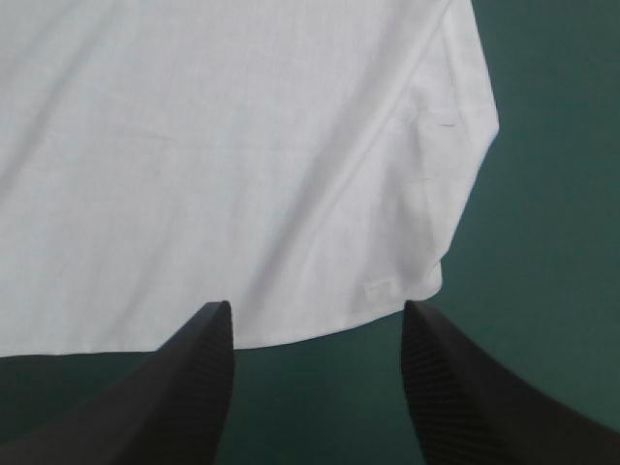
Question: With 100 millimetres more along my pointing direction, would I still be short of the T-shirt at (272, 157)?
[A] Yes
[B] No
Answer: [A] Yes

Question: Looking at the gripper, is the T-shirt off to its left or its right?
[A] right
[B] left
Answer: [B] left

